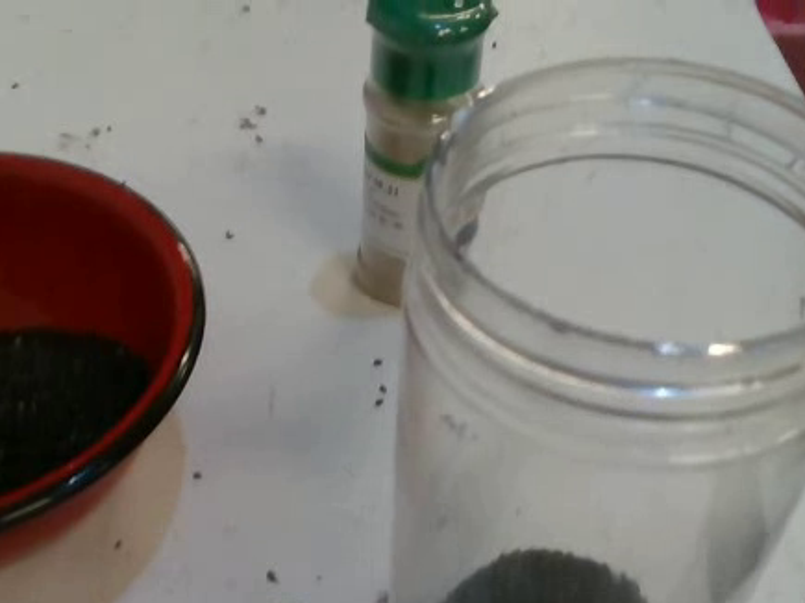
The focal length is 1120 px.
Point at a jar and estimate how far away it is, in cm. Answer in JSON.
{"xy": [620, 465], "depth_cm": 13.9}
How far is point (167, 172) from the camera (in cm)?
44.8
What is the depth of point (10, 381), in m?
0.314
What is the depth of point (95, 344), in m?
0.352
